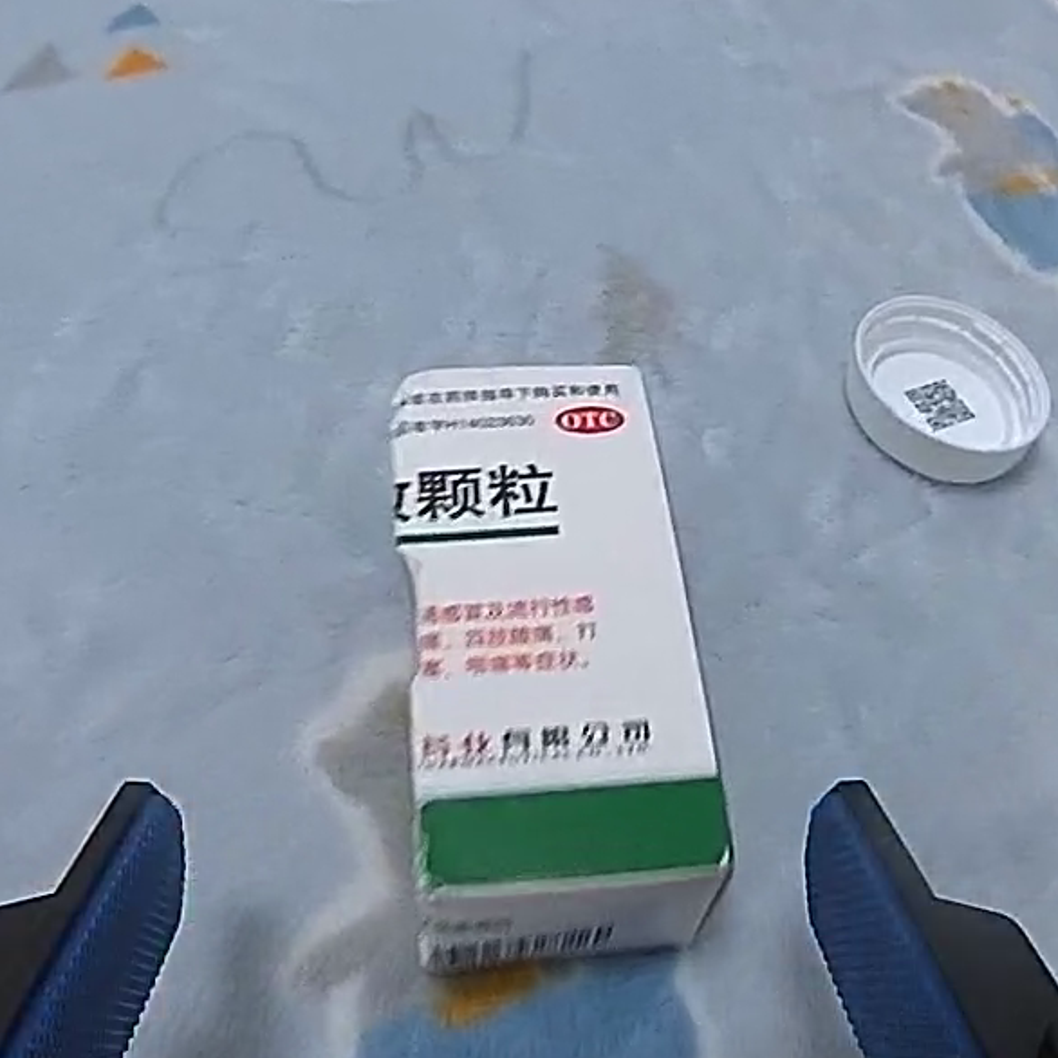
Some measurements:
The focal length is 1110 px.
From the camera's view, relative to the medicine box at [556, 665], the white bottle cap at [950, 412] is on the right.
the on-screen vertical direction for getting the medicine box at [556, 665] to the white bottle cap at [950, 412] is up
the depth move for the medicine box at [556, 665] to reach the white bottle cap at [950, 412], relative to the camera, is farther
